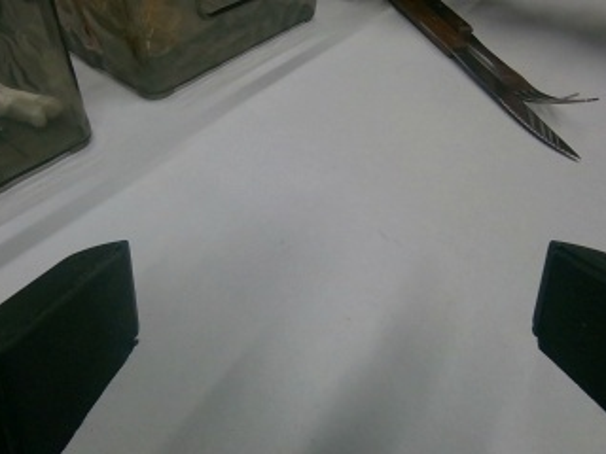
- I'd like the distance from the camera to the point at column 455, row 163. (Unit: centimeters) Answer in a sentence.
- From the viewpoint of this photo, the point at column 455, row 163 is 20.8 cm away.
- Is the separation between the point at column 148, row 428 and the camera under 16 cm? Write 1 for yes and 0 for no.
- 1
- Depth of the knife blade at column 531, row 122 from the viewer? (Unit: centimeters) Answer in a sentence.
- Seen from the camera, the knife blade at column 531, row 122 lies at a depth of 23.8 cm.
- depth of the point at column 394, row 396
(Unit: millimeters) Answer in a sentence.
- Along the camera's viewing axis, the point at column 394, row 396 is 132 mm out.
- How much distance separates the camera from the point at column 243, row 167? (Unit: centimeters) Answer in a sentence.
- The point at column 243, row 167 sits 18.7 cm from the camera.
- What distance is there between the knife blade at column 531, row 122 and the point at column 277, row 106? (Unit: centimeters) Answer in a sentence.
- The distance separating the knife blade at column 531, row 122 and the point at column 277, row 106 is roughly 14.7 cm.
